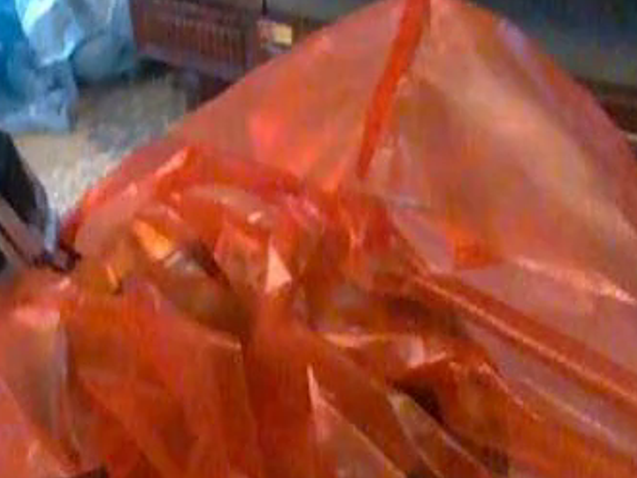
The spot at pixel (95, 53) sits 106.8 centimeters from the camera.
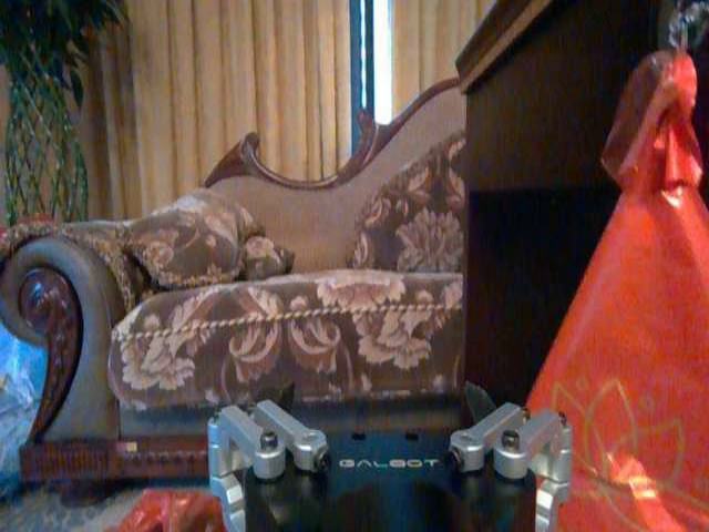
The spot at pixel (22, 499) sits 106.8 centimeters from the camera.
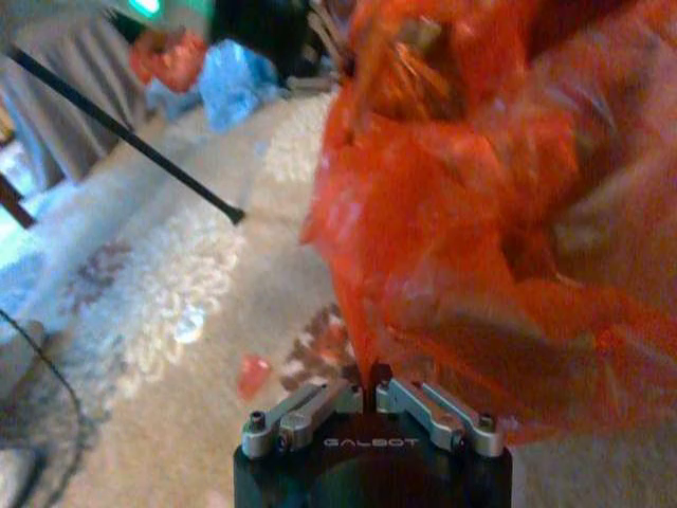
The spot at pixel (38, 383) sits 72.1 centimeters from the camera.
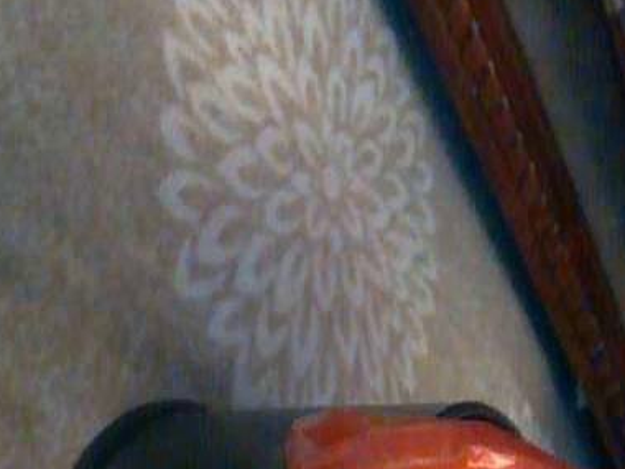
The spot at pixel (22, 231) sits 34.4 centimeters from the camera.
